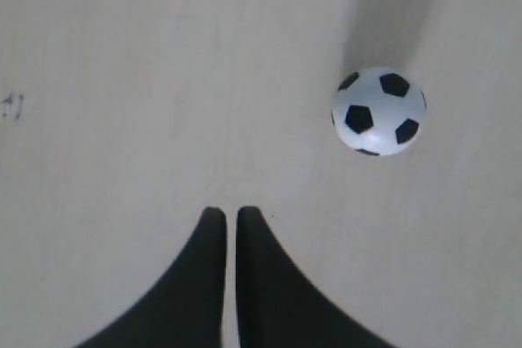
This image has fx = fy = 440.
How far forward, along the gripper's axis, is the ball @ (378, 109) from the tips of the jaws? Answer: It's 1.9in.
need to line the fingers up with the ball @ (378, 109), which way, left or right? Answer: Right.
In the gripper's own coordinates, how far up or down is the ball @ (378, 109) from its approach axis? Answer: Move the gripper 0.8in up.
